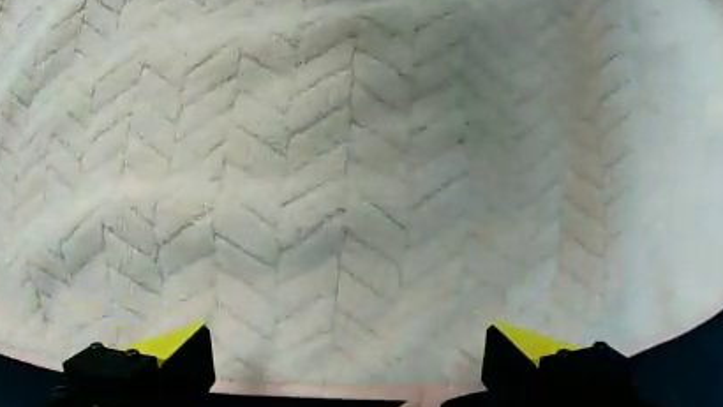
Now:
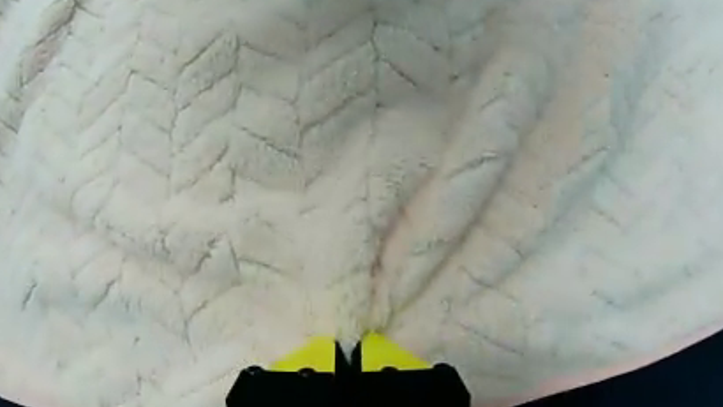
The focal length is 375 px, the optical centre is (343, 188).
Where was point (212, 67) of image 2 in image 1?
[216, 72]
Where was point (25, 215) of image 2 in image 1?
[31, 184]
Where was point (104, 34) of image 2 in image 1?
[119, 28]
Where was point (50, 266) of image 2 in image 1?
[52, 231]
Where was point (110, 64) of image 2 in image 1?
[123, 56]
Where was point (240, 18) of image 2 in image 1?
[243, 32]
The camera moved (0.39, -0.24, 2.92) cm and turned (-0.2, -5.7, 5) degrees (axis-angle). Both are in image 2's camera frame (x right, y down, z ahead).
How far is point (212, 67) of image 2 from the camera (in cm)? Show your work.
Match in image 1: (216, 72)
Lens distortion: too large to triangulate
Depth by eye ≈ 12.8 cm
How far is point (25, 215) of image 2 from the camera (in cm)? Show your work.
Match in image 1: (31, 184)
Lens distortion: too large to triangulate
Depth by eye ≈ 12.5 cm
